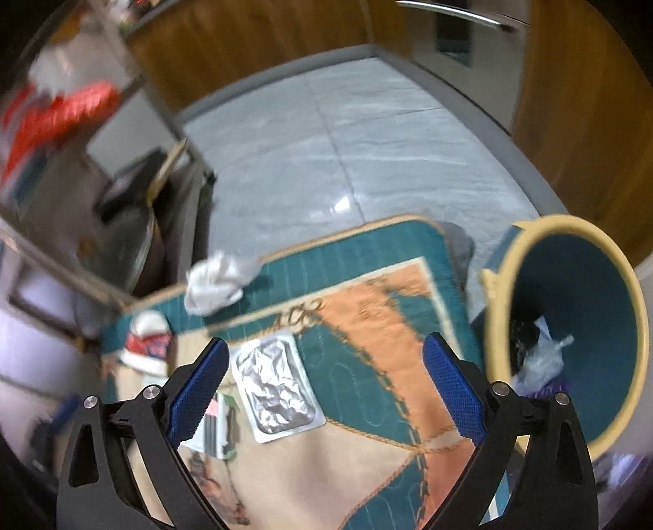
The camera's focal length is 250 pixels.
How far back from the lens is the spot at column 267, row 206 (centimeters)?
64.4 cm from the camera.
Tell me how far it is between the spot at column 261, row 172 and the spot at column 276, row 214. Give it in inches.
~7.9 in
